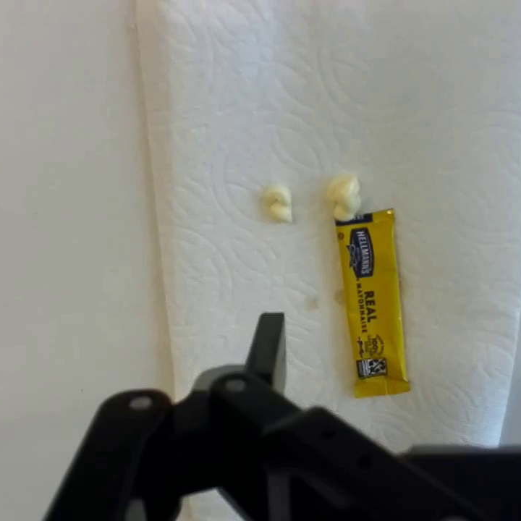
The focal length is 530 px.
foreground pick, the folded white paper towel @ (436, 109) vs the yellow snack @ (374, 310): the folded white paper towel
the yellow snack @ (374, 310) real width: 2.8 centimetres
